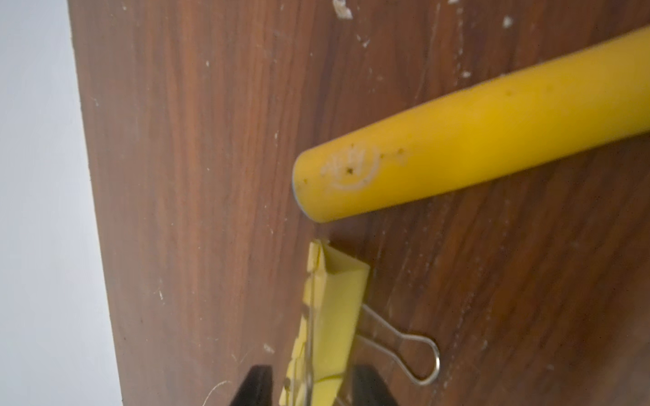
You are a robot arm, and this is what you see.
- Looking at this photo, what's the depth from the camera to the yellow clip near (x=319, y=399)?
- About 13.8 centimeters from the camera.
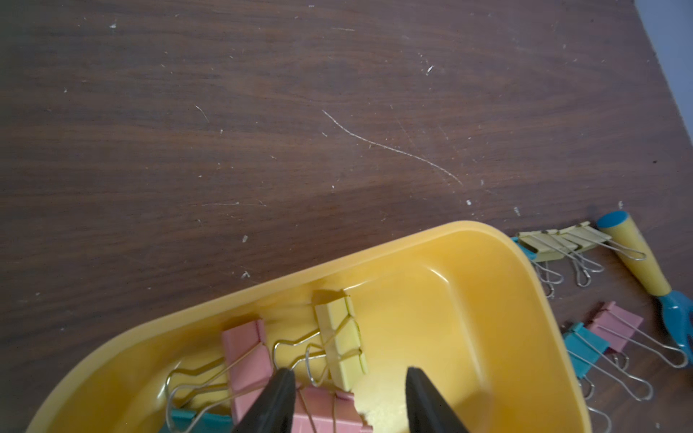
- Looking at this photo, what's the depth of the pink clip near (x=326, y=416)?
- About 13.8 centimeters from the camera.
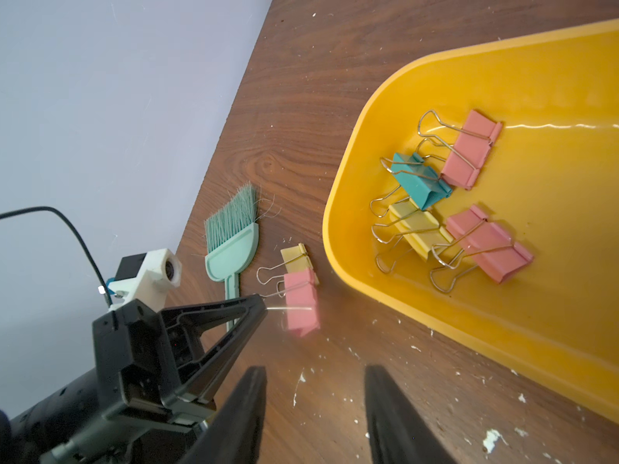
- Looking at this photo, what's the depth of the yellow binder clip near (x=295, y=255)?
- About 30.1 centimeters from the camera.
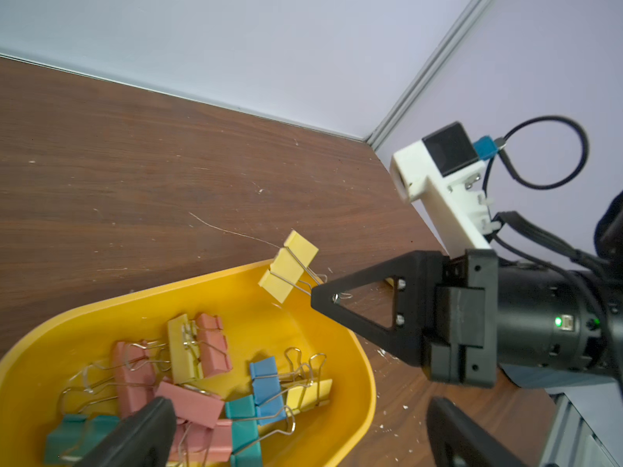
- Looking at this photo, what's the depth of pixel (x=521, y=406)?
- About 44.4 centimeters from the camera.
